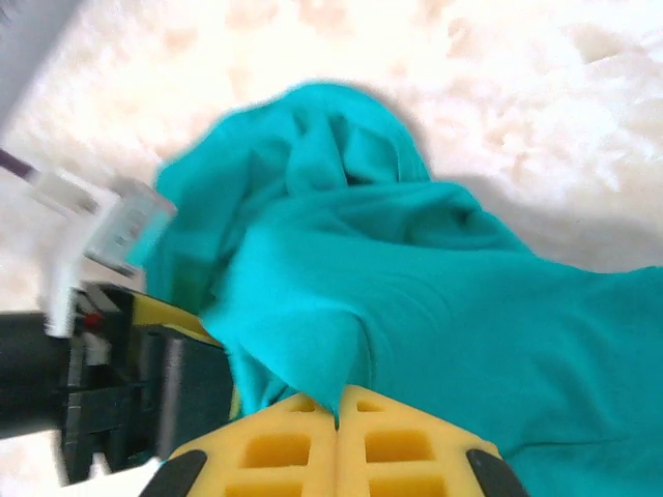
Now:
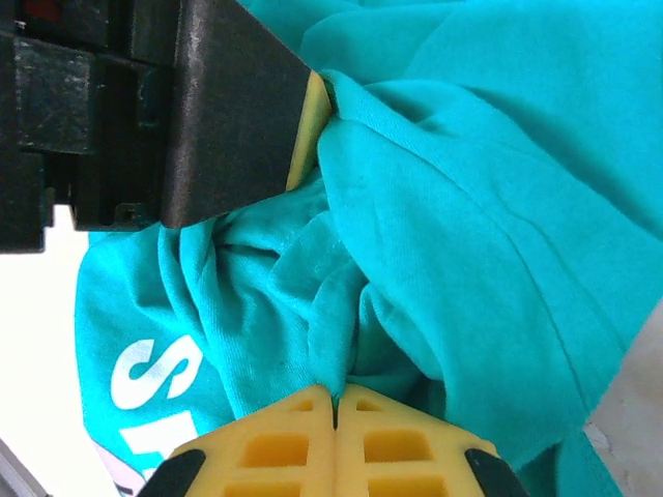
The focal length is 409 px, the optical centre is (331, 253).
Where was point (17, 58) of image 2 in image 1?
moved
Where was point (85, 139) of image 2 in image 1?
moved
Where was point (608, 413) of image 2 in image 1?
out of view
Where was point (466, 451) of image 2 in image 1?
on the gripper
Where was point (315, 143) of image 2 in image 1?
hidden
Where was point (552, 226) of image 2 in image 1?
out of view
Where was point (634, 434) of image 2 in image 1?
out of view
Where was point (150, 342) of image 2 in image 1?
out of view
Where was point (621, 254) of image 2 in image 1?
out of view
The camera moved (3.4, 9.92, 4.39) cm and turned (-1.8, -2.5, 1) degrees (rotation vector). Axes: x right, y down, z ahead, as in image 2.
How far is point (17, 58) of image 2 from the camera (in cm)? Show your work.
Same point in image 1: it moved, so can't triangulate
Depth by eye: about 6.6 cm
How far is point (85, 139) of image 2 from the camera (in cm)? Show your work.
Same point in image 1: it moved, so can't triangulate
Depth by eye: about 7.7 cm
